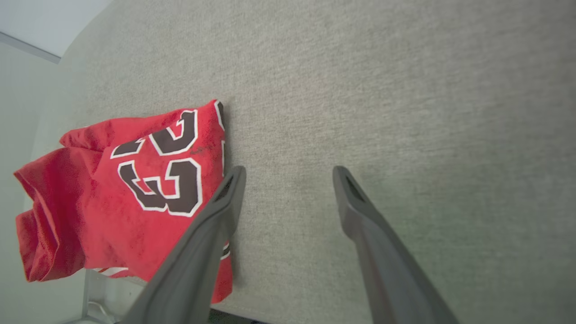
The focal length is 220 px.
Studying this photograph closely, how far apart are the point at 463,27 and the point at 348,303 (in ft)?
0.55

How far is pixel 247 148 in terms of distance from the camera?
16.8cm

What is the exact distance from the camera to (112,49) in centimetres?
31.7

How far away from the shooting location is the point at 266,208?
0.517ft

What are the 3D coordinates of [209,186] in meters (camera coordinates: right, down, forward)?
(-0.054, 0.019, 0.155)

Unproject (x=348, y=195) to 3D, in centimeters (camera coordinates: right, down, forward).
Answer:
(2.4, 1.4, 8.8)

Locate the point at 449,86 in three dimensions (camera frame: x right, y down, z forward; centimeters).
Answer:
(8.6, -3.9, 11.5)

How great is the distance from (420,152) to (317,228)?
0.07m

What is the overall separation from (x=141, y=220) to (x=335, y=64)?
0.19m

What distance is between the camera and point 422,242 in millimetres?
116

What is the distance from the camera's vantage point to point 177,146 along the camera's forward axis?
169mm

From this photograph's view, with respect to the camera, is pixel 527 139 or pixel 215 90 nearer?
pixel 527 139

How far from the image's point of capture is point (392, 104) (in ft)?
0.41

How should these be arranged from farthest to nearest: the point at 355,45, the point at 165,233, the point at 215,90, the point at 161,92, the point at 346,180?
1. the point at 161,92
2. the point at 215,90
3. the point at 165,233
4. the point at 355,45
5. the point at 346,180

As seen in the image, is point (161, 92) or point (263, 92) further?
point (161, 92)

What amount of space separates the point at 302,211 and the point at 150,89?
21.4 cm

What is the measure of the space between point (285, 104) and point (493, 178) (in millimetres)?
124

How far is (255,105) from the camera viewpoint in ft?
0.55

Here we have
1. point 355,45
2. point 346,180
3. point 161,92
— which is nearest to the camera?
point 346,180

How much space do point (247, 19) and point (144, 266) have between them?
21.8 centimetres

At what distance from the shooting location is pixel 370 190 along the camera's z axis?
12.8 centimetres

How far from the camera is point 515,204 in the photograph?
3.93 inches
